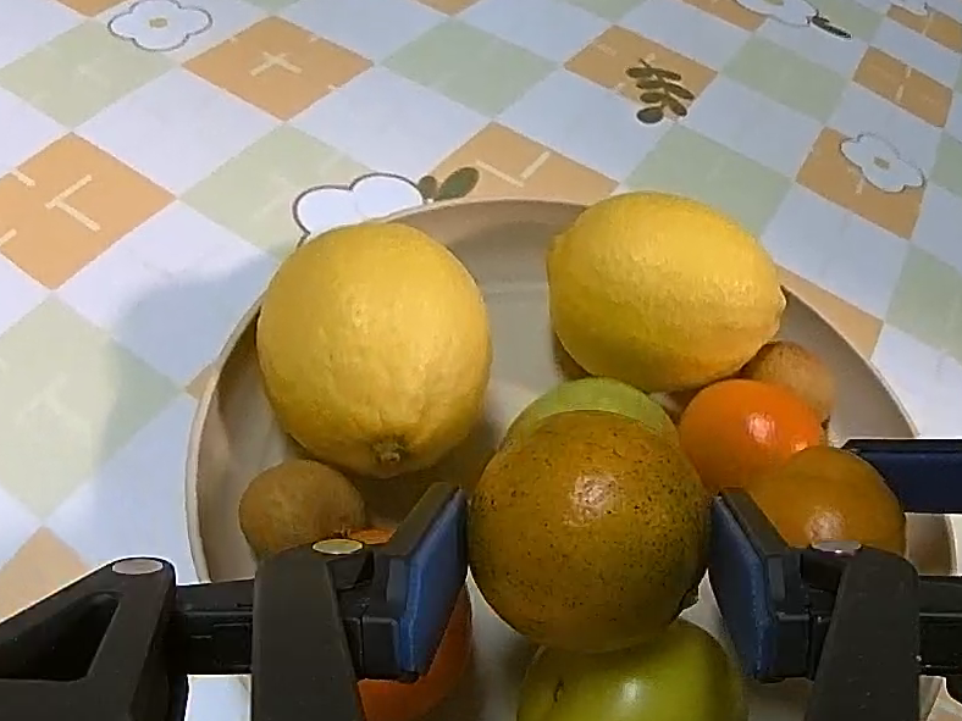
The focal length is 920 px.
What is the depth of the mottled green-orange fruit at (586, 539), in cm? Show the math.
Actual size ≈ 3.9 cm
Edge pixels: (573, 649), (603, 412)
Apparent size = √((603 - 573)² + (649 - 412)²) = 239 px
Depth = focal length · actual size / apparent size = 920 · 3.9 / 239 = 15.0 cm
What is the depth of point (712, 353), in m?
0.242
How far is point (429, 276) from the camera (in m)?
0.206
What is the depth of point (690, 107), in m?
0.393
